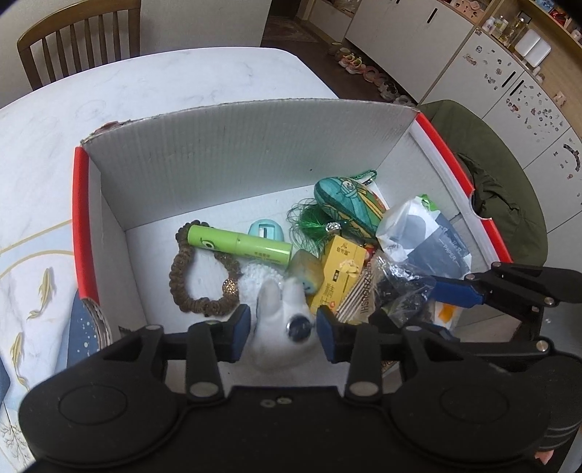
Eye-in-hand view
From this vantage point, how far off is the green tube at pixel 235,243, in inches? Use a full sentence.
The range from the camera to the green tube at pixel 235,243 is 7.7 in.
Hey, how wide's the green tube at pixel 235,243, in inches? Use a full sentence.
In reality, the green tube at pixel 235,243 is 0.7 in wide.
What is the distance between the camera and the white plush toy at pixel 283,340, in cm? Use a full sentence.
The distance between the lens and the white plush toy at pixel 283,340 is 14.5 cm.
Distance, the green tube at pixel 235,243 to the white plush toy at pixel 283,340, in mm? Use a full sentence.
As the crow flies, the green tube at pixel 235,243 to the white plush toy at pixel 283,340 is 83 mm.
